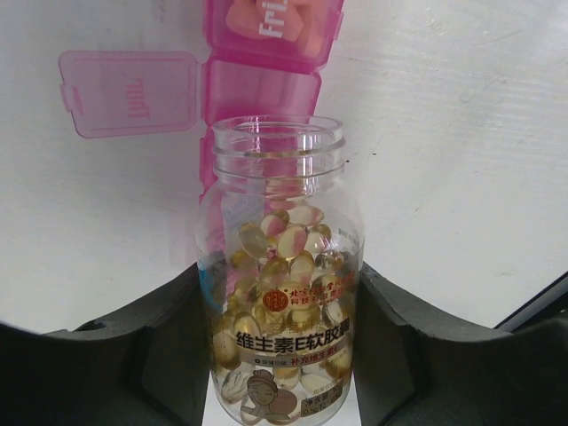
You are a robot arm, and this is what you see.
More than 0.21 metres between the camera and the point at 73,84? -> No.
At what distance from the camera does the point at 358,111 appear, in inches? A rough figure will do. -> 5
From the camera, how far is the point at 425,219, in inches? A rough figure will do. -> 7
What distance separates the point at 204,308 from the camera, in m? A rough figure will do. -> 0.11
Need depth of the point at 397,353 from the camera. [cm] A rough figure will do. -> 7
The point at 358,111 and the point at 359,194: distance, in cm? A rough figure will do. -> 4
